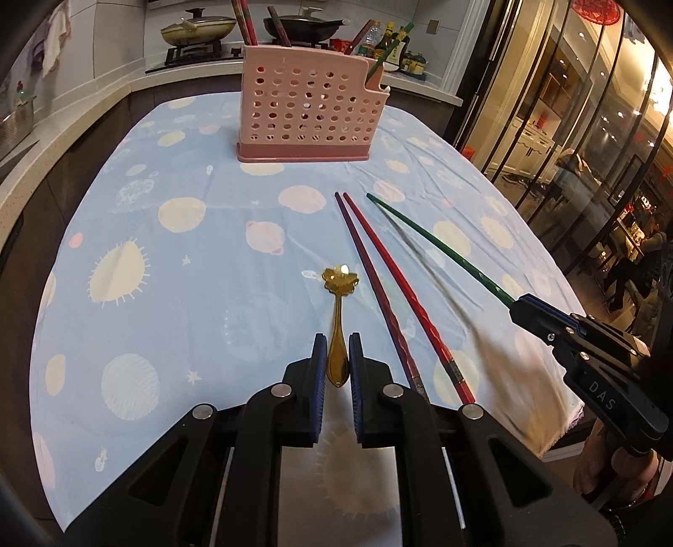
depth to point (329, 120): 27.5 cm
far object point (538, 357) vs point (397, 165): Point (397, 165)
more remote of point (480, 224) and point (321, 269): Point (480, 224)
